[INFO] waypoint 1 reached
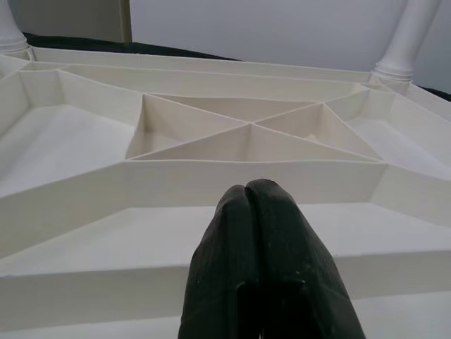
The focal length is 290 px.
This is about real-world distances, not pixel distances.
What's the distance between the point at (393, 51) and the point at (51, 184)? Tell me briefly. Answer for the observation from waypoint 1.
Just about 35.5 cm.
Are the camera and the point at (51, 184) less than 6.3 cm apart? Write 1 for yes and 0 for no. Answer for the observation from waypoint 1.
0
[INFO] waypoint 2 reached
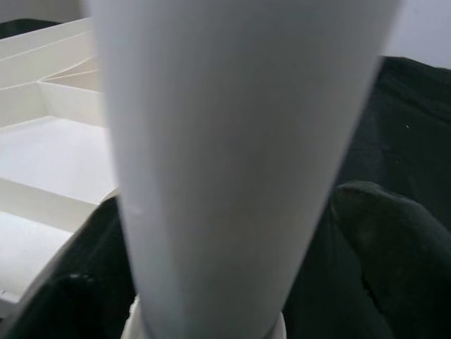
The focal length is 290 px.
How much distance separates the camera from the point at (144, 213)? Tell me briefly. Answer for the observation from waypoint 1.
The depth is 16.2 cm.
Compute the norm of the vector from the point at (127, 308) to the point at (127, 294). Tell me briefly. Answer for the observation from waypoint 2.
Around 0.4 cm, point to point.
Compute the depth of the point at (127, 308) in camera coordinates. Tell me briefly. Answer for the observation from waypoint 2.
Somewhere near 6.8 cm.
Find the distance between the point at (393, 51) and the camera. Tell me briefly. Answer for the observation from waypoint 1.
It's about 31.8 cm away.
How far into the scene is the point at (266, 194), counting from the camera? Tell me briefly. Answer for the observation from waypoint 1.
I'd estimate 7.7 cm.
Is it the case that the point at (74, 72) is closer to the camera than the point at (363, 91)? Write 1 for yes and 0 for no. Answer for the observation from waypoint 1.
1
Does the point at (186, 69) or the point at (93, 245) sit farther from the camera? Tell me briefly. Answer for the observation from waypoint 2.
Probably the point at (93, 245).
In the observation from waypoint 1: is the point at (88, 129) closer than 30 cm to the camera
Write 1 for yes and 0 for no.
1
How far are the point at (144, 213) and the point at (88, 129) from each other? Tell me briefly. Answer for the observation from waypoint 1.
I'd say 9.1 cm.
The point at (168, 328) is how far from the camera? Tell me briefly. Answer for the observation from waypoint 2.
Close to 6.7 cm.
